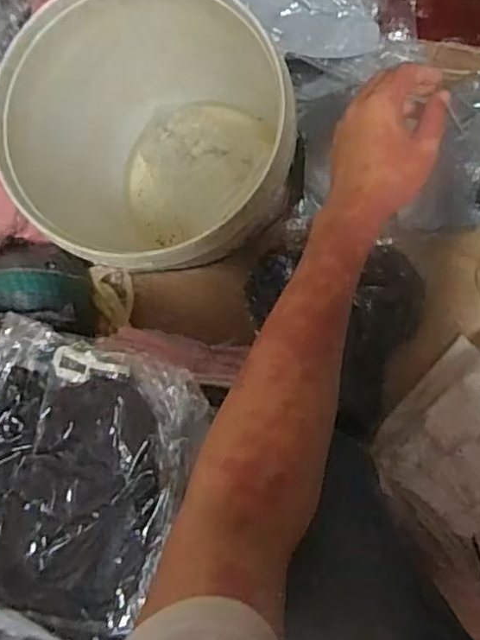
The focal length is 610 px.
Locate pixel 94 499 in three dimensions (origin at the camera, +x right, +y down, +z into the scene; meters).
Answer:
(-0.131, 0.160, 0.592)

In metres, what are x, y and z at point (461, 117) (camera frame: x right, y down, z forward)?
(0.330, -0.300, 0.853)

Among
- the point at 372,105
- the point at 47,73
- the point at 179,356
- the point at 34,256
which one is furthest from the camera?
the point at 34,256

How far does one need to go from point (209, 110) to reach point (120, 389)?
0.46m

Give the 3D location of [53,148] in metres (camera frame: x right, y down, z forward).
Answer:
(-0.226, -0.209, 0.737)

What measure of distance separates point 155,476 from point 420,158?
1.202 feet

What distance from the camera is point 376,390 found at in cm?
85.4

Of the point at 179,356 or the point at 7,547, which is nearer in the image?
the point at 7,547

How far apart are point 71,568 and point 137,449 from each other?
115 millimetres

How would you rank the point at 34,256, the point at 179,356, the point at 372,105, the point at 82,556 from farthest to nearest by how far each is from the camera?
the point at 34,256, the point at 179,356, the point at 82,556, the point at 372,105

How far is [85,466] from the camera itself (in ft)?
1.96

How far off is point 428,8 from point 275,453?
0.78 metres

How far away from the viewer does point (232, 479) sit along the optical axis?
16.44 inches

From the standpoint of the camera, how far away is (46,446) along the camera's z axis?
24.06 inches

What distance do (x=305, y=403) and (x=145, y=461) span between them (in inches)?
8.47

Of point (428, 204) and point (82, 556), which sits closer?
point (82, 556)

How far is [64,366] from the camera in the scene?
2.072 feet

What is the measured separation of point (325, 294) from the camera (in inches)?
17.50

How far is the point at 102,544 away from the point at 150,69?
0.56 metres

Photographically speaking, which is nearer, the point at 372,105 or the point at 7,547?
the point at 372,105

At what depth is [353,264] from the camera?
1.461 feet

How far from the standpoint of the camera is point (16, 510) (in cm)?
60.9

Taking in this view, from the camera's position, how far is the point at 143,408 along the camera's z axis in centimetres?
59.7
